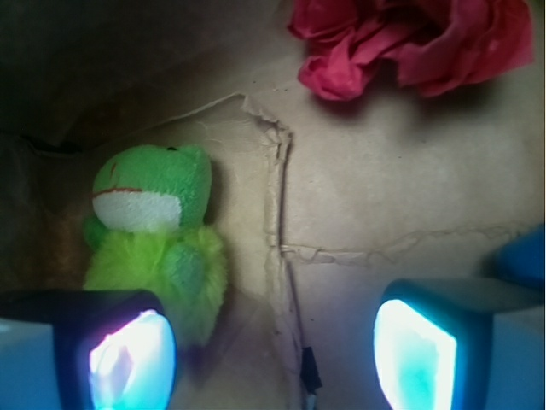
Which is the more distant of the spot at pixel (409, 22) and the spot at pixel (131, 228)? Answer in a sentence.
Between the spot at pixel (409, 22) and the spot at pixel (131, 228), the greater distance from the camera belongs to the spot at pixel (131, 228).
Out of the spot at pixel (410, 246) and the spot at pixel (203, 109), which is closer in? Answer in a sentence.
Comparing the spot at pixel (410, 246) with the spot at pixel (203, 109), the nearer to the camera is the spot at pixel (410, 246).
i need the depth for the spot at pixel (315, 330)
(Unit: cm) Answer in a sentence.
From the lens, the spot at pixel (315, 330) is about 10.3 cm away.
